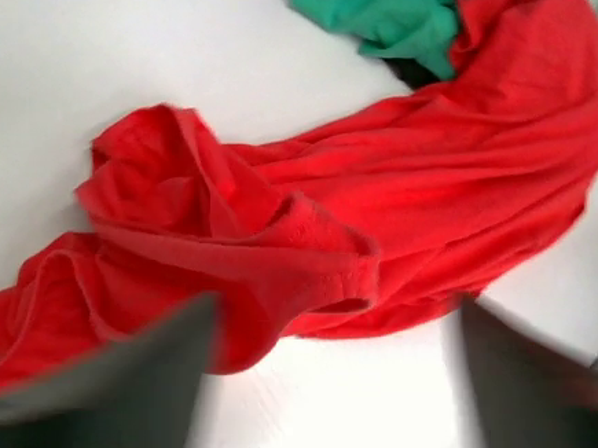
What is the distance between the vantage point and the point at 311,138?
0.415m

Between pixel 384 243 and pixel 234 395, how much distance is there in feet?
0.483

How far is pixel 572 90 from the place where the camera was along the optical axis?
426mm

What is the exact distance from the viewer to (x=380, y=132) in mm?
417

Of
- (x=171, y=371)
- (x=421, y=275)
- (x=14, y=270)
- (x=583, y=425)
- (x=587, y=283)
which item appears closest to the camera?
(x=583, y=425)

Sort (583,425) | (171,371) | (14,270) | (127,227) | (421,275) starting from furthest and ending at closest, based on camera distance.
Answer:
(421,275)
(14,270)
(127,227)
(171,371)
(583,425)

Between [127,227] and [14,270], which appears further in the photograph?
[14,270]

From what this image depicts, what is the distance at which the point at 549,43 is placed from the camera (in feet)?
1.345

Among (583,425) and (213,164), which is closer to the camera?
(583,425)

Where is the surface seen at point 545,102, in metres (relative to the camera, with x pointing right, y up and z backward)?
(0.200, 0.099, -0.426)

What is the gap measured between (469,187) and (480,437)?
31.0cm

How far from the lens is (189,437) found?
12.9 cm

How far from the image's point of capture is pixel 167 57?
1.344ft

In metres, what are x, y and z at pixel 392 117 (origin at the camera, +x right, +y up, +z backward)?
(0.076, 0.086, -0.436)

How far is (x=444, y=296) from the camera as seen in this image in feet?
1.327

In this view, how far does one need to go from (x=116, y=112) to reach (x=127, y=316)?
0.500 ft

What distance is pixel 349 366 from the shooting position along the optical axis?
1.283 feet

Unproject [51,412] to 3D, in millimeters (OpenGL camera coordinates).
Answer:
(-32, -25, -71)

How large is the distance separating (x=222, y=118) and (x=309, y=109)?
0.070 m

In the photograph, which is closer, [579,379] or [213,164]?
[579,379]

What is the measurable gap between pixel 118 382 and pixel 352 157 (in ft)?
1.068

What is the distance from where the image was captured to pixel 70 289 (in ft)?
1.124

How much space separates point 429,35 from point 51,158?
29.3 cm
